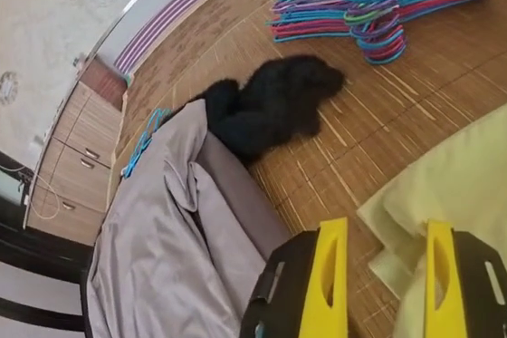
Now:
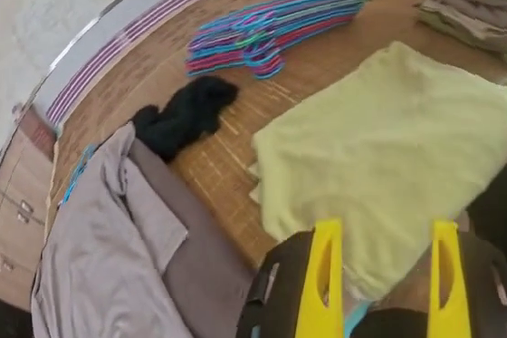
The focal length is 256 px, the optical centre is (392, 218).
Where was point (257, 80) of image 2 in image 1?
[370, 65]
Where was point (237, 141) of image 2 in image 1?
[346, 158]
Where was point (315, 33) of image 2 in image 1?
[443, 8]
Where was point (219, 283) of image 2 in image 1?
out of view
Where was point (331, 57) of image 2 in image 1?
[470, 49]
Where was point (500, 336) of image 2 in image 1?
on the gripper
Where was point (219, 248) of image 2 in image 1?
hidden
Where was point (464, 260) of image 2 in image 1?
on the gripper
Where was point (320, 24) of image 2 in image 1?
out of view
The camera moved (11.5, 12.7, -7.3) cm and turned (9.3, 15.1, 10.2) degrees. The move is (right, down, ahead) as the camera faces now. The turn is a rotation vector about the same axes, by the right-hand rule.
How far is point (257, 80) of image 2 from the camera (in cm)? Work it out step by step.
Match in image 1: (370, 65)
Lens distortion: too large to triangulate
Estimated depth ≈ 46.9 cm
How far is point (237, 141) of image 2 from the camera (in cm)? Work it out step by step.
Match in image 1: (346, 158)
Lens distortion: too large to triangulate
Estimated depth ≈ 38.8 cm
